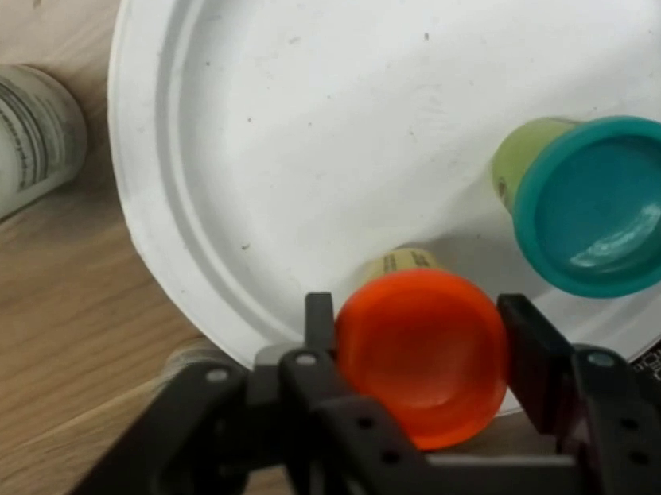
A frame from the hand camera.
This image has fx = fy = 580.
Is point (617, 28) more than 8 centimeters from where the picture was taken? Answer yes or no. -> Yes
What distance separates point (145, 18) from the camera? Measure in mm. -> Approx. 174 millimeters
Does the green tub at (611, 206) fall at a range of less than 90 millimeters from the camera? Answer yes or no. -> No
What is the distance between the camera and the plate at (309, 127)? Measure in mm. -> Approx. 206 millimeters
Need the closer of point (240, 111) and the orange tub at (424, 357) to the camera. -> The orange tub at (424, 357)
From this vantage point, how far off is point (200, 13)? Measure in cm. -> Approx. 17.9 centimeters
